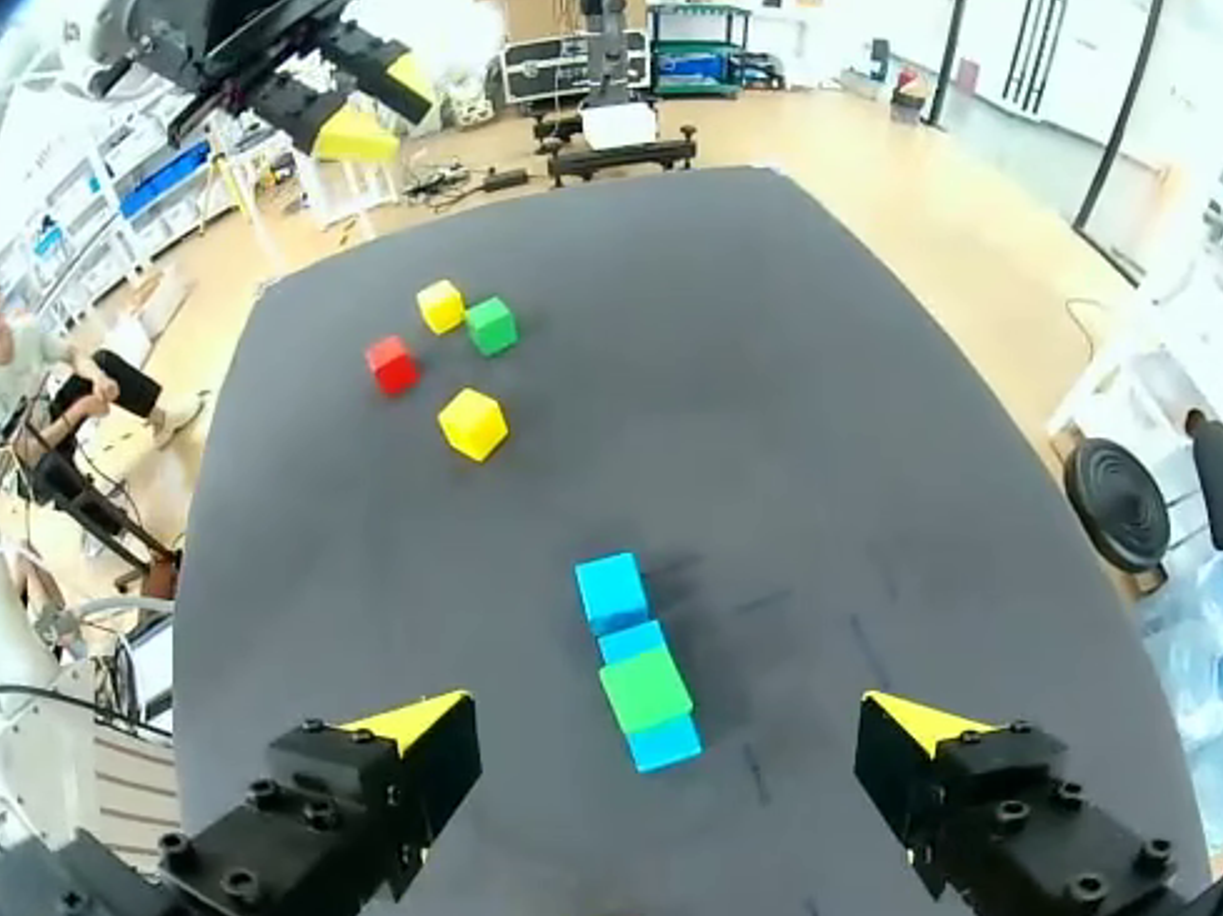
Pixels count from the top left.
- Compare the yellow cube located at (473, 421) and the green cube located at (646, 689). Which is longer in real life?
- The yellow cube
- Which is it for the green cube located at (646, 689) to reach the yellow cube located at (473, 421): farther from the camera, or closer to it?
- Farther
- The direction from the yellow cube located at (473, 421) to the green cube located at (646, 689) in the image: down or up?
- Down
